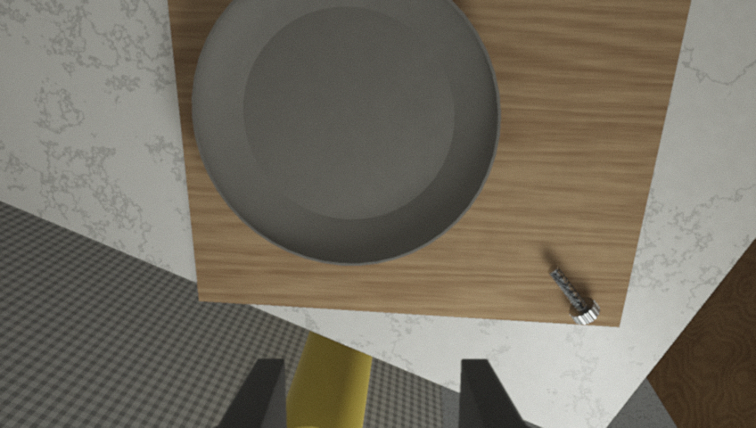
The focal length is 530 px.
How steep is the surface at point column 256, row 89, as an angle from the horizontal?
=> 0°
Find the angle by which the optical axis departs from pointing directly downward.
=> 21°
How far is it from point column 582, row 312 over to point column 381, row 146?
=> 217mm
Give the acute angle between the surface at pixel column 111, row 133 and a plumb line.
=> 90°
